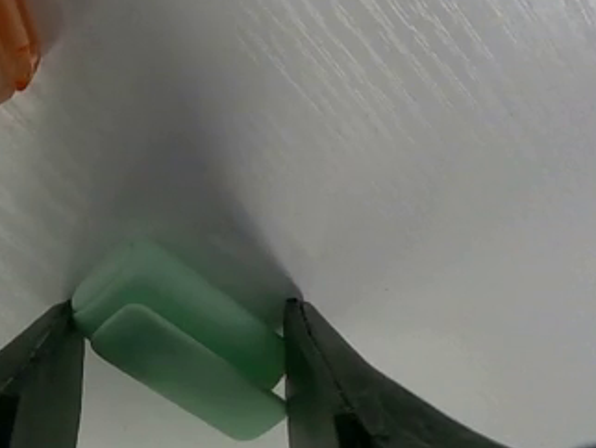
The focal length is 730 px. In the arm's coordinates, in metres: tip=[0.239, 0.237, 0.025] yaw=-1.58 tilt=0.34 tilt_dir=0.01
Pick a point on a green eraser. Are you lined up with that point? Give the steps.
Green eraser: pixel (139, 341)
Going straight down, the gripper lands at: (185, 316)
Error right in the image ≈ -0.008 m
Error up in the image ≈ 0.004 m
Image right, in the arm's axes = (cos(yaw), sin(yaw)) = (cos(-1.58), sin(-1.58)) = (-0.009, -1.000)
Image up, in the arm's axes = (-sin(yaw), cos(yaw)) = (1.000, -0.009)
Move = error right × image right + error up × image up = -0.008 × (-0.009, -1.000) + 0.004 × (1.000, -0.009) = (0.004, 0.008) m
Goal = tip + move = (0.239, 0.237) + (0.004, 0.008) = (0.243, 0.245) m
Length of the move = √(0.004² + 0.008²) = 0.009 m
Lined up (within 0.02 m)? 0.009 < 0.02, so yes
